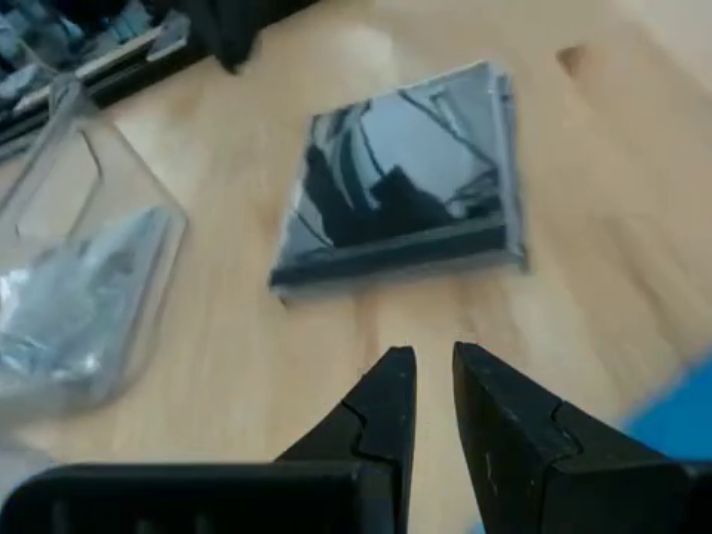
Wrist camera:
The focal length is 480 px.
Of the pair the point at [672, 37] and the point at [143, 229], the one farther out is the point at [143, 229].
The estimated distance from the point at [18, 284] to the point at [143, 229] is 126 mm.
The camera sees the point at [393, 242] at a depth of 230 mm.
